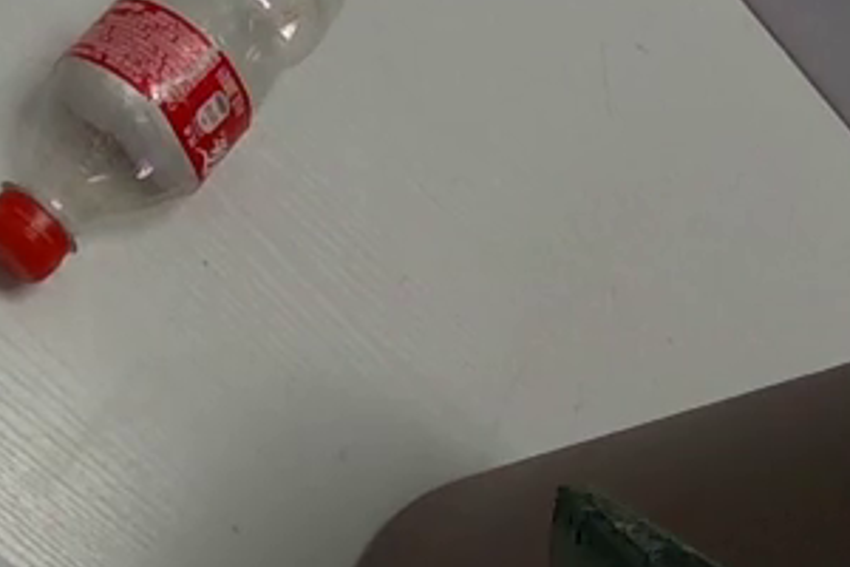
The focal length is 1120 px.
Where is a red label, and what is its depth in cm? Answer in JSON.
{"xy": [143, 41], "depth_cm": 35.7}
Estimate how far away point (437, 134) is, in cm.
47.2
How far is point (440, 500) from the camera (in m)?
0.402
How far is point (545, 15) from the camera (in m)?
0.514
